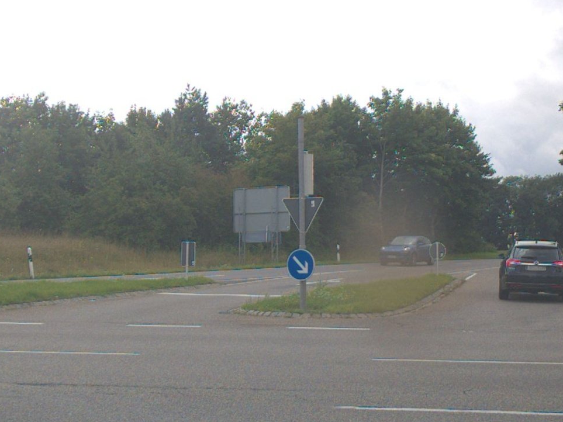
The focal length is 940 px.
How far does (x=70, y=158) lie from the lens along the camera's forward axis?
61.5m

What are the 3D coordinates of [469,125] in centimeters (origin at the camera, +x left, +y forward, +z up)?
(-1495, 7529, 643)

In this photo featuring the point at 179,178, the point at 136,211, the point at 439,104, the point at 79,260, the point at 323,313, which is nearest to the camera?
the point at 323,313

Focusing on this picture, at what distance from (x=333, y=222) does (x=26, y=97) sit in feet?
74.6

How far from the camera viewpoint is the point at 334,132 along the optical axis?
62014mm

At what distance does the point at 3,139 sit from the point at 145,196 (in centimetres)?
1866

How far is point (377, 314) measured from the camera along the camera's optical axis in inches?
725

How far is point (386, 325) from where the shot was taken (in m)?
16.4

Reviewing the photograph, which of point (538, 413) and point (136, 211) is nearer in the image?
point (538, 413)

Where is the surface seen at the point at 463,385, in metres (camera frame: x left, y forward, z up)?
(-1.88, 9.67, -1.71)

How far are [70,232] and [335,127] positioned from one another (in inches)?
1056

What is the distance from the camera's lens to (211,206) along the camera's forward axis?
5280 centimetres

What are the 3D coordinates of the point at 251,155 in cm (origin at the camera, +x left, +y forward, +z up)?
(192, 6117, 341)

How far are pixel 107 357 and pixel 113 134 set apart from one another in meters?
53.8

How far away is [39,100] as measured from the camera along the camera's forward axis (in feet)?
215

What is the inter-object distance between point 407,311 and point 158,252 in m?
29.8

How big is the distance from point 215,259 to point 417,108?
3040 cm

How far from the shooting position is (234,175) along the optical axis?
56.9 m

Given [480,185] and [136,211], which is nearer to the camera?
[136,211]

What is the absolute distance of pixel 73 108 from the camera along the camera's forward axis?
2648 inches

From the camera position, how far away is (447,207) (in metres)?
78.6

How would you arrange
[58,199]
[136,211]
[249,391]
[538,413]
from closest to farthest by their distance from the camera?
[538,413], [249,391], [136,211], [58,199]

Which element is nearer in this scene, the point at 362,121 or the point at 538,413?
the point at 538,413
